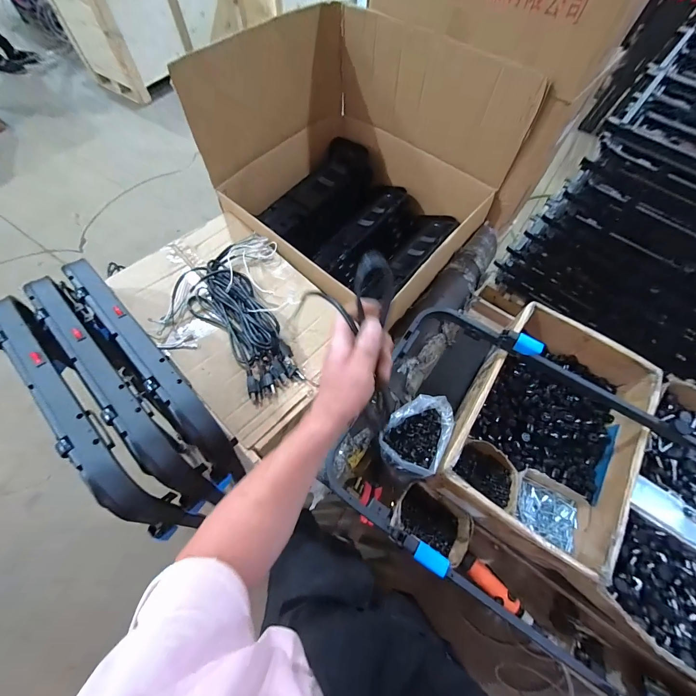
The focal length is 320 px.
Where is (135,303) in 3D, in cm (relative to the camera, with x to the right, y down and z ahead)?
(-47.1, -9.9, 70.2)

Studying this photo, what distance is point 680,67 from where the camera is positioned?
143.2 cm

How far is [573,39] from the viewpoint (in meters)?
0.602

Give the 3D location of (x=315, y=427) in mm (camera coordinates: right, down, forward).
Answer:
(-39, 96, 380)

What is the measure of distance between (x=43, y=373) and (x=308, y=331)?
17.61 inches

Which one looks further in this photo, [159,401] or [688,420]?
[688,420]

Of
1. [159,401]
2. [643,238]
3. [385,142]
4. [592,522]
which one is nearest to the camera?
[159,401]

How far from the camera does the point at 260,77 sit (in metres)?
0.780

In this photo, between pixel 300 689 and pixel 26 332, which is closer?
pixel 300 689

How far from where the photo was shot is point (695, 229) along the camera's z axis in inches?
43.69

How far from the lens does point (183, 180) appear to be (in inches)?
72.95

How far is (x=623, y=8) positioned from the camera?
1.807 ft

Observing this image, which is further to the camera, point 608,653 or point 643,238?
point 643,238

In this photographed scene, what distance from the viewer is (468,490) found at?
2.092 ft

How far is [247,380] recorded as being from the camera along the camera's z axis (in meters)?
0.645

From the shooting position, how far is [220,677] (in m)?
0.211

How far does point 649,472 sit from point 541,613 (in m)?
0.446

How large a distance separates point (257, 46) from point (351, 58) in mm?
275

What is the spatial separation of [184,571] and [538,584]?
0.820m

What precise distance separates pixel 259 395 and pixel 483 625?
1216mm

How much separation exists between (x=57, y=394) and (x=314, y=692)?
51.6 centimetres

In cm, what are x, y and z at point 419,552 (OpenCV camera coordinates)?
(11.6, 33.3, 51.7)

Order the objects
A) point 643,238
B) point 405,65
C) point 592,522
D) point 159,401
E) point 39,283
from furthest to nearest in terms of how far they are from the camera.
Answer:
point 643,238, point 405,65, point 592,522, point 39,283, point 159,401
